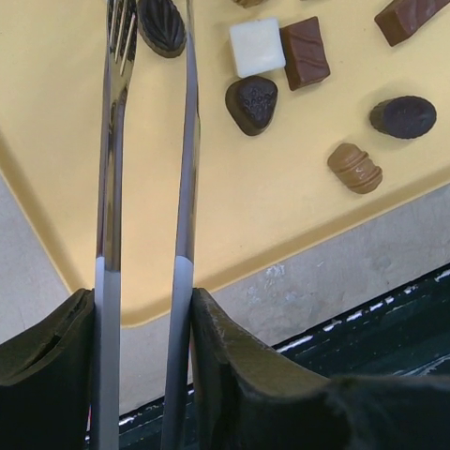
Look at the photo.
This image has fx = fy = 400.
Question: Teleop here, how wide is the dark chocolate located at (251, 94) so I can set the jaws (mm)? Just the number.
Answer: 28

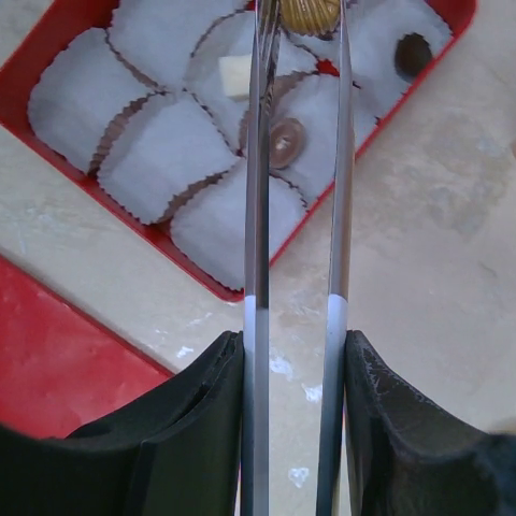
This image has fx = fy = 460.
Question: Teleop here, how wide is the chocolate located at (413, 56) so I can set the jaws (mm)? Just the number.
Answer: 28

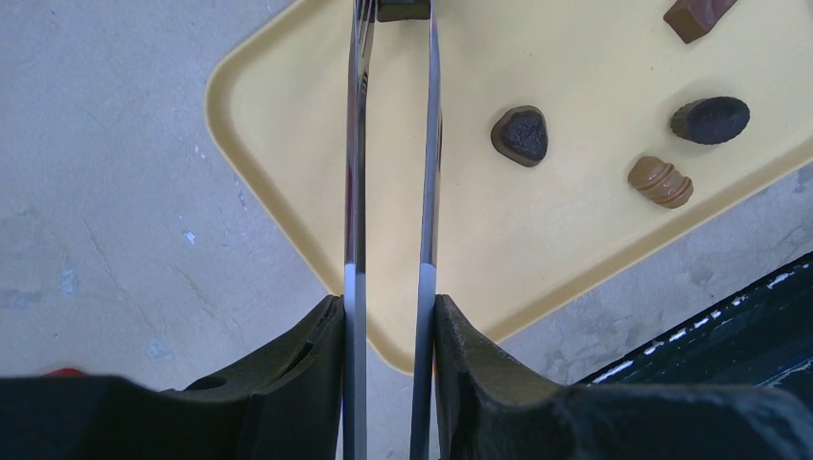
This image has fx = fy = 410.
Question: Teleop here, how wide is the brown chocolate located at (656, 179) so I can set the jaws (mm)? Just the number.
Answer: 21

